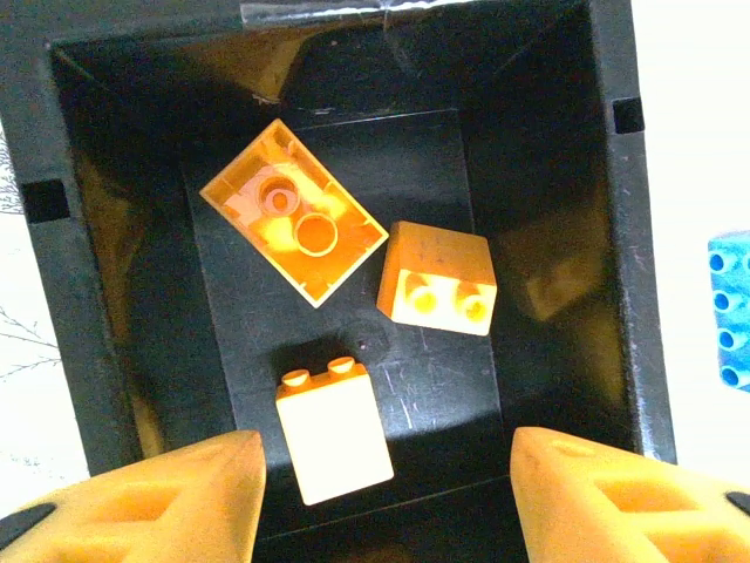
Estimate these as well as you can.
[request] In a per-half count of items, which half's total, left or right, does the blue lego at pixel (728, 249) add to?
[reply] Right.
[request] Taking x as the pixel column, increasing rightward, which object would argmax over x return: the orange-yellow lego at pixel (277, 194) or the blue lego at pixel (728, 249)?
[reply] The blue lego.
